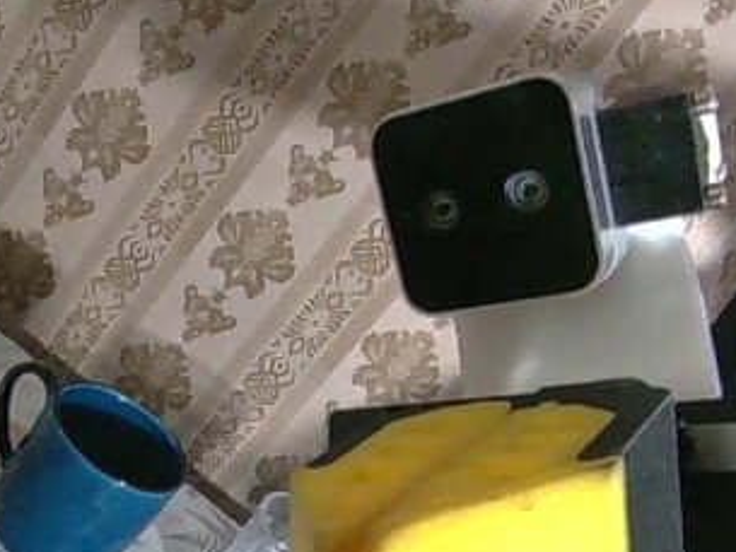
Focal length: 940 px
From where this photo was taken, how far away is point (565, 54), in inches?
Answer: Depth: 26.0 in.
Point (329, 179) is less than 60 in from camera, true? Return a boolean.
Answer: true
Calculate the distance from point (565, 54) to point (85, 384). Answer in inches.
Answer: 15.1 in or so.
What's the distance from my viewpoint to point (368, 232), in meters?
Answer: Close to 0.697 m.
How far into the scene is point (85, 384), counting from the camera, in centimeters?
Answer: The depth is 53.7 cm.
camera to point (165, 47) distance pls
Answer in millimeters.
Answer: 689 mm or so.
